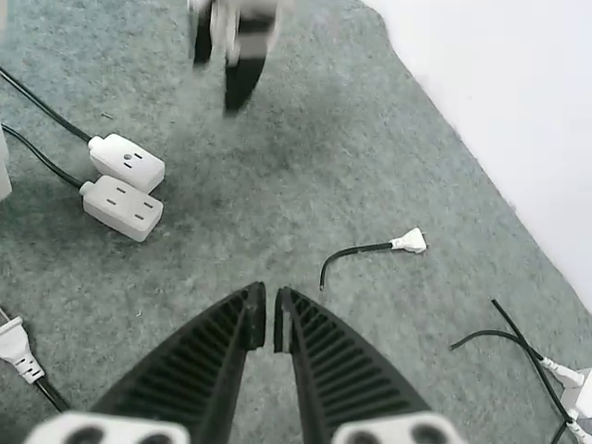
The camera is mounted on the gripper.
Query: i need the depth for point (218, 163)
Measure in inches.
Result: Point (218, 163) lies at roughly 14.6 inches from the camera.
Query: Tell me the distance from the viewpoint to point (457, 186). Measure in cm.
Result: In this image, the depth of point (457, 186) is roughly 49.9 centimeters.
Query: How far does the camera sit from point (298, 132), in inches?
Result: Point (298, 132) is at a depth of 16.8 inches.
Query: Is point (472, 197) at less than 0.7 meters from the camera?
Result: yep
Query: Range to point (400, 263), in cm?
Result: Point (400, 263) is at a depth of 41.0 centimeters.
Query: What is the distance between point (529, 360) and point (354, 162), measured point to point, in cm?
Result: Point (529, 360) and point (354, 162) sit about 27.1 centimeters from each other.
